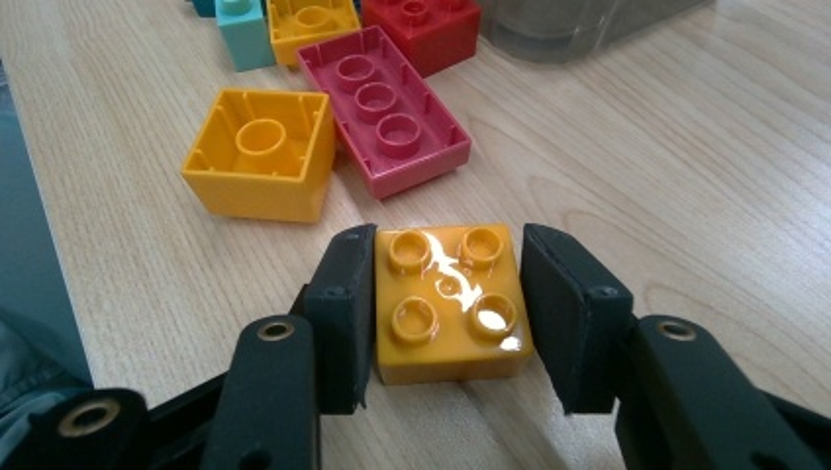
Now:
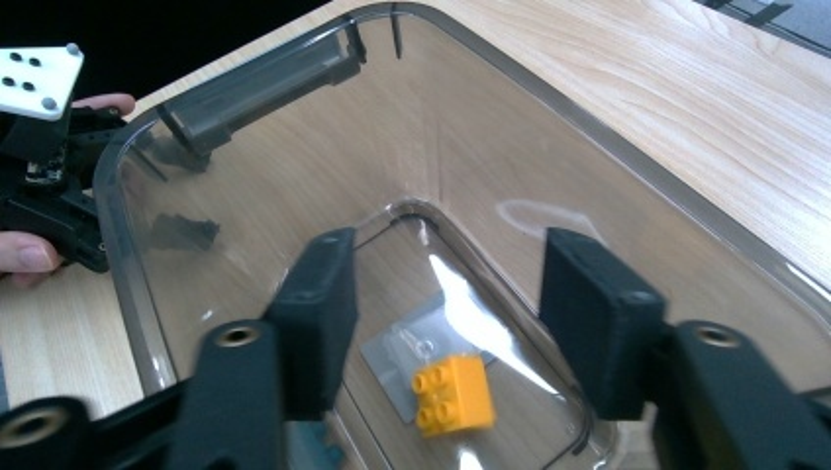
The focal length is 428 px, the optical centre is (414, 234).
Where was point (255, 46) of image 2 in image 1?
out of view
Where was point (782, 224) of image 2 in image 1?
out of view
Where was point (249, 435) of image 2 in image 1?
on the gripper
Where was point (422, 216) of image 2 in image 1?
out of view
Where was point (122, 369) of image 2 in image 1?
out of view
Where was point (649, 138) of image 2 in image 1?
out of view
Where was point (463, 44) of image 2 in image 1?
out of view
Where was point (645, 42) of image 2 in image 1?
out of view
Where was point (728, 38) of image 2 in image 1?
out of view
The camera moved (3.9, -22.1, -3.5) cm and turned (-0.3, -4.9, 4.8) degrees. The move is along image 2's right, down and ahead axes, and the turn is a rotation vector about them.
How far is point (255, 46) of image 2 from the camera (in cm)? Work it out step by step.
In image 1: out of view, so can't triangulate
Depth by eye ~ 42.4 cm
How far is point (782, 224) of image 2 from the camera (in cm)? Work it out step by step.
In image 1: out of view, so can't triangulate
Depth by eye ~ 25.8 cm
